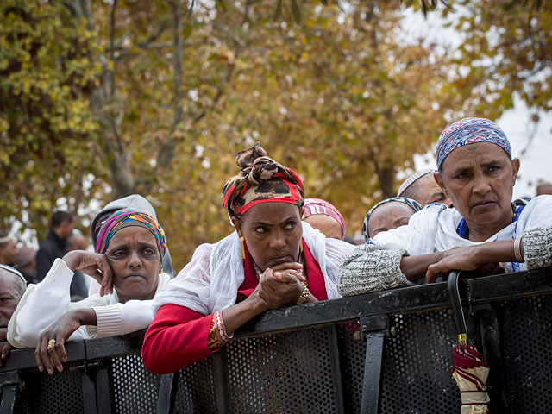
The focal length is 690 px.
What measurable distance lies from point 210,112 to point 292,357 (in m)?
10.2

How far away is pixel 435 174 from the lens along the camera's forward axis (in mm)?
3053

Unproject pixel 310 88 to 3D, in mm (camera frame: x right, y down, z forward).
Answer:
(777, -2639, 15367)

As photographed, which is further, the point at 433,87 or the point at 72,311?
the point at 433,87

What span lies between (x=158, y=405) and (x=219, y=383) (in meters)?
0.29

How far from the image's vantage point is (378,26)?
1617 centimetres

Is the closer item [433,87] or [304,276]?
[304,276]

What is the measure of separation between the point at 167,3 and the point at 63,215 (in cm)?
550

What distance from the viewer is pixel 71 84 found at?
1209cm

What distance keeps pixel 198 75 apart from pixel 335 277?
10071 millimetres

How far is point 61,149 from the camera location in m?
12.3

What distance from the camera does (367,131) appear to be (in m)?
15.6

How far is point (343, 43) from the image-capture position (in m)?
13.3

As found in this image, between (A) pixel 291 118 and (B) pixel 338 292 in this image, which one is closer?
(B) pixel 338 292

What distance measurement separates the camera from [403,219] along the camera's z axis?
4.08 meters

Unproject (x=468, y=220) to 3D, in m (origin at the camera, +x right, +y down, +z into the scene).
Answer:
(0.79, 0.06, 2.84)

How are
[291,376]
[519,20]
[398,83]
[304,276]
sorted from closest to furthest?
[291,376]
[304,276]
[519,20]
[398,83]

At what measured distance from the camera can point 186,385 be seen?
2912 mm

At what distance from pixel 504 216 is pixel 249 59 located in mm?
10590

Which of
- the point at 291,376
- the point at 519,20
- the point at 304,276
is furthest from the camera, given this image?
the point at 519,20

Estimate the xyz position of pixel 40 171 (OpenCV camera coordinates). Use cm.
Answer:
(-441, -67, 1291)

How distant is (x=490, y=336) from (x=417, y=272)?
0.46 meters

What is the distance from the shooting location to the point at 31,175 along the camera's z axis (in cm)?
1316
